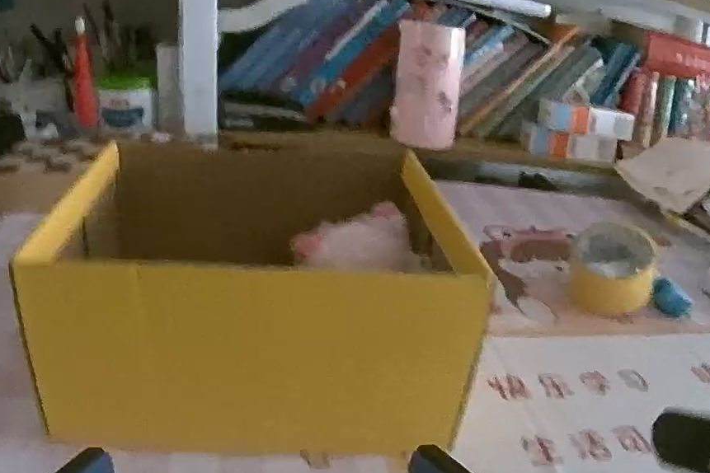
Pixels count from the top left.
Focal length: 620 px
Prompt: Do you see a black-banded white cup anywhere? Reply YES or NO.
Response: NO

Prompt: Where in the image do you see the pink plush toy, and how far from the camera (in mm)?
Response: (356, 239), 405 millimeters

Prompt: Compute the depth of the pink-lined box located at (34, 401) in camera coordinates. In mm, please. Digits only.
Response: Can't see any pink-lined box

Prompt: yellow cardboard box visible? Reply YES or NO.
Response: YES

